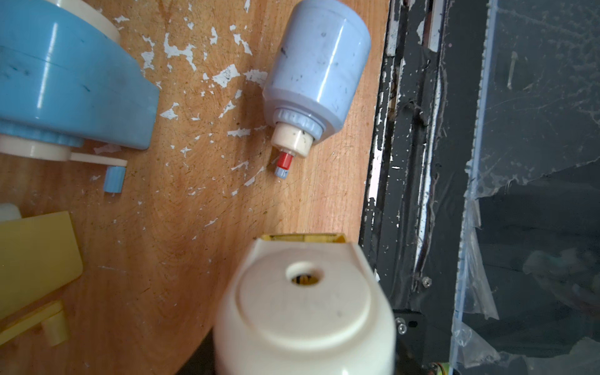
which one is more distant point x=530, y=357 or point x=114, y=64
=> point x=530, y=357
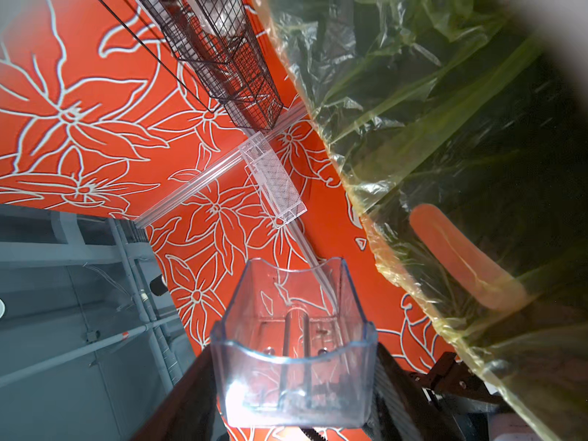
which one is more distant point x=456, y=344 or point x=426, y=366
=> point x=426, y=366
